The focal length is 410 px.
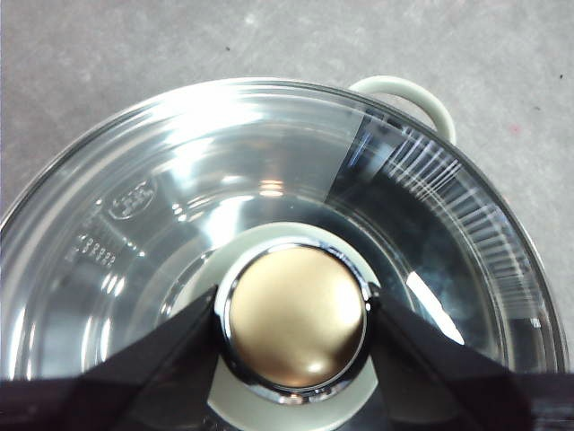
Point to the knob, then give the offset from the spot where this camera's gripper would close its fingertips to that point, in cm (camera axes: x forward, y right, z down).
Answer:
(295, 312), offset (-2.8, 0.1, -0.2)

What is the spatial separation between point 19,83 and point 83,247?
24.1cm

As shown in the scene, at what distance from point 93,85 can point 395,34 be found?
0.928ft

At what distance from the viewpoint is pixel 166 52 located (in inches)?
14.34

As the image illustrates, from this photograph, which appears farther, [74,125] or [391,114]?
[74,125]

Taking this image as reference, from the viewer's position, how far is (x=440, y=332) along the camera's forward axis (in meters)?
0.096

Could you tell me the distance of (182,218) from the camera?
0.662ft

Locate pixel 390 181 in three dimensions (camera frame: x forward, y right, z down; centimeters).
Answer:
(20.6, 4.9, -1.7)

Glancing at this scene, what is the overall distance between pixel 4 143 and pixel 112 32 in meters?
0.132

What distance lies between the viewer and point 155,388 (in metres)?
0.078

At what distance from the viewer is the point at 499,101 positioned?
388mm

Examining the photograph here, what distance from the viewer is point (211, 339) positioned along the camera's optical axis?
110mm

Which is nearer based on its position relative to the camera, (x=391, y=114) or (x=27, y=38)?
(x=391, y=114)

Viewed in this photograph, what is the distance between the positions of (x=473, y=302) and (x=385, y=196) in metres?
0.067

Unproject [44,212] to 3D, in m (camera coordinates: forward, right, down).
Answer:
(0.169, -0.103, -0.002)

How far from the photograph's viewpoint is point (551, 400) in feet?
0.174

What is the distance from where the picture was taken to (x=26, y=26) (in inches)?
14.10

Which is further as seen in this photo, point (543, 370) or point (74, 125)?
point (74, 125)
